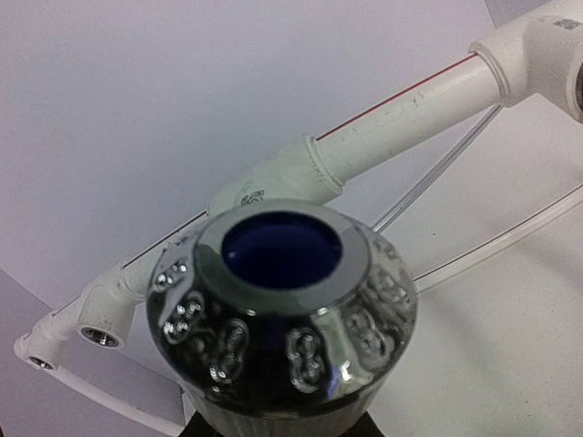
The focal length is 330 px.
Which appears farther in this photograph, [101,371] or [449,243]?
[101,371]

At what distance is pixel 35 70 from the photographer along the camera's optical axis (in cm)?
36.8

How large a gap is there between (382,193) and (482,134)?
0.902 feet

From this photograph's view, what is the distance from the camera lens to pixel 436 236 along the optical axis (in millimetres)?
545

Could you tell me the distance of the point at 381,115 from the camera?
11.9cm

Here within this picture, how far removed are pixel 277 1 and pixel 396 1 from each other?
0.787ft

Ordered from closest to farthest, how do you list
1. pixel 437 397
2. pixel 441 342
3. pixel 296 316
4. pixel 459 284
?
pixel 296 316 < pixel 437 397 < pixel 441 342 < pixel 459 284

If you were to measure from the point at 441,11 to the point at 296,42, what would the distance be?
1.122 ft

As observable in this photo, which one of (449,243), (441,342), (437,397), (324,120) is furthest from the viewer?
(324,120)

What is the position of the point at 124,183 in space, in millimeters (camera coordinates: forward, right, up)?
(500, -281, 59)

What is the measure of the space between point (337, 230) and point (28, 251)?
666 millimetres

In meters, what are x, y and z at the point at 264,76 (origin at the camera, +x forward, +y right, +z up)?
(0.501, -0.044, 0.233)

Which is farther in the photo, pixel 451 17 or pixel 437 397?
pixel 451 17

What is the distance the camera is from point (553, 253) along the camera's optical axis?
1.232ft

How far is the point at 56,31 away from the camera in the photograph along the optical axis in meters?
0.356

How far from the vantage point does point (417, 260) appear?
53.6cm

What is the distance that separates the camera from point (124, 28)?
395mm

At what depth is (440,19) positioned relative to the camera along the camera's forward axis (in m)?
0.547

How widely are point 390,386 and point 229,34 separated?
58.7cm

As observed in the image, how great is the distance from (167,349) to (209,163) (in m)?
0.509

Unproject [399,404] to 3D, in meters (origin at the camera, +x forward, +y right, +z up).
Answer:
(0.387, 0.151, -0.260)

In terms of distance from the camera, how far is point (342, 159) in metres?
0.126

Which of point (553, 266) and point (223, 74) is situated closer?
point (553, 266)
